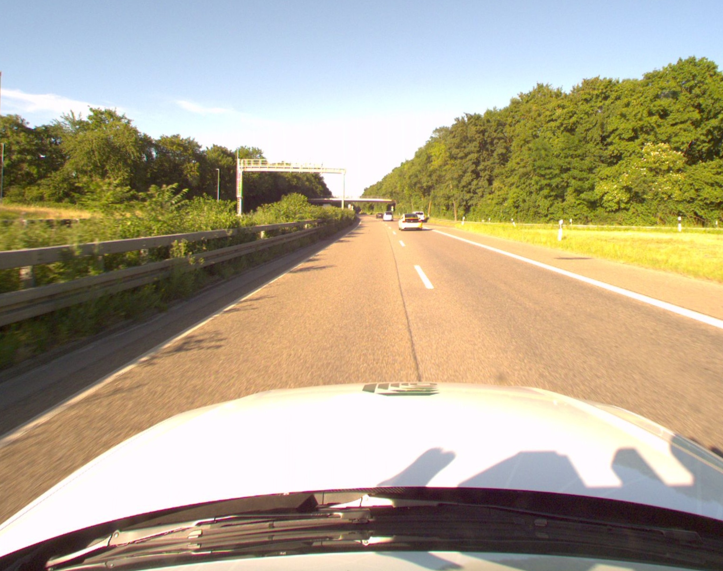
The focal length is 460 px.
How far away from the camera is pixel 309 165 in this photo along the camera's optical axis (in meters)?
69.7

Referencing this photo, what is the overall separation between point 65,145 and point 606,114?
80.0m

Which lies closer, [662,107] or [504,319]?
[504,319]

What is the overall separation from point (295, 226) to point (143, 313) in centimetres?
1448

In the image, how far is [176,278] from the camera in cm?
843

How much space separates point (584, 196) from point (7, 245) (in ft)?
137

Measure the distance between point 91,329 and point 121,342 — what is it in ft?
1.77

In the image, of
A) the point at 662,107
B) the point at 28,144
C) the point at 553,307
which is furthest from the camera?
the point at 28,144

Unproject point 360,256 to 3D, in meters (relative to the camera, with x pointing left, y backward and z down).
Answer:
(-0.03, -16.34, -1.05)

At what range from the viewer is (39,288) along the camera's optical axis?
544 centimetres

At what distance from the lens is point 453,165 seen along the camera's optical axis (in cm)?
5940

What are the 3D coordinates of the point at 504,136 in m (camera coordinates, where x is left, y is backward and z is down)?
(-18.51, -55.41, -18.78)

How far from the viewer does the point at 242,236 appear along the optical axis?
1279cm

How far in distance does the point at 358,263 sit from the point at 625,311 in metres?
8.43

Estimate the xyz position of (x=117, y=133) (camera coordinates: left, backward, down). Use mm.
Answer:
(40313, -76118, -25150)

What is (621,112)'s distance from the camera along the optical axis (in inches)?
1442

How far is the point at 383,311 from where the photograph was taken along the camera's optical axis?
721cm

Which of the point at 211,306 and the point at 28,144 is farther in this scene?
the point at 28,144

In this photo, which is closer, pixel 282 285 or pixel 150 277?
pixel 150 277

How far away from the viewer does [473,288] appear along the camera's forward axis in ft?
29.8

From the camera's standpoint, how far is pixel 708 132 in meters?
33.0

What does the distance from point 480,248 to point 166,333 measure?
15.1 metres

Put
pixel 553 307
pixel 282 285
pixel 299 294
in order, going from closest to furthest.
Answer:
pixel 553 307
pixel 299 294
pixel 282 285
